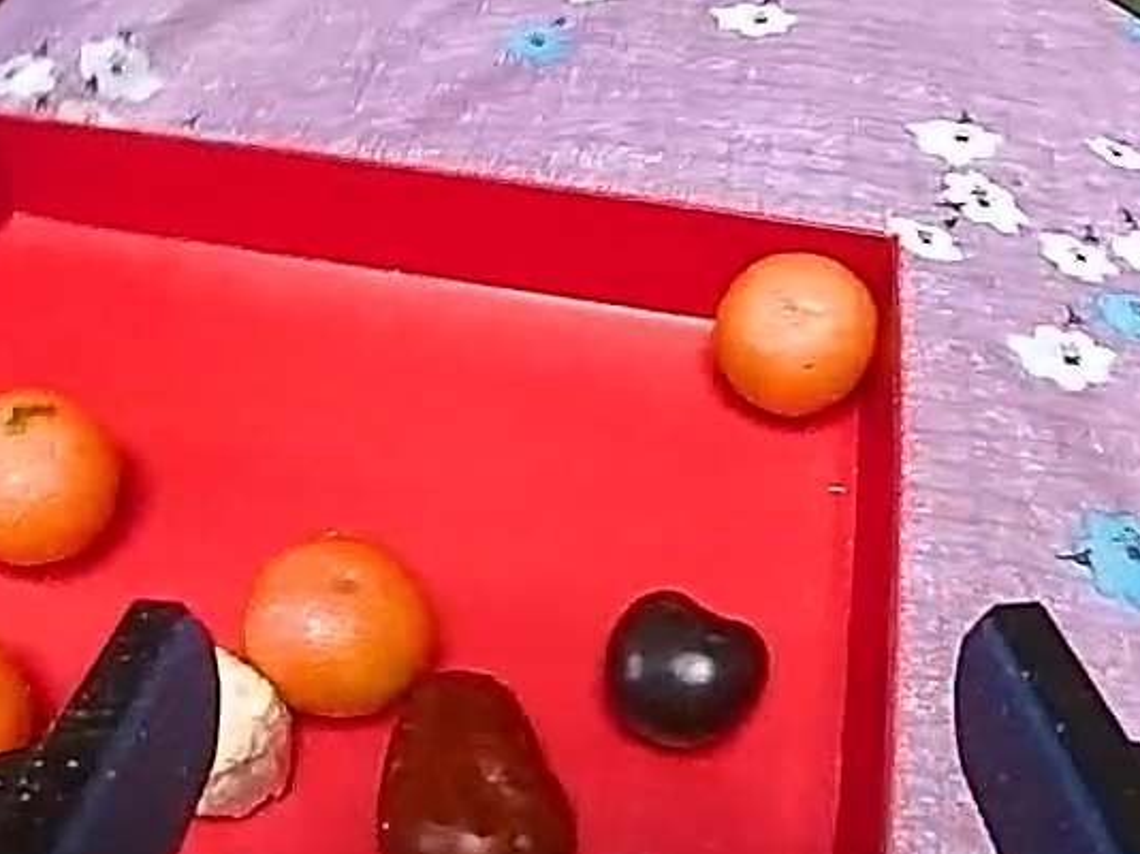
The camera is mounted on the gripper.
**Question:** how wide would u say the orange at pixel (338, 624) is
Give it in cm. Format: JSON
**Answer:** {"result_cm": 3.2}

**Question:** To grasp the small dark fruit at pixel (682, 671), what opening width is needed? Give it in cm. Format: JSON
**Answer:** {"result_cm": 2.7}

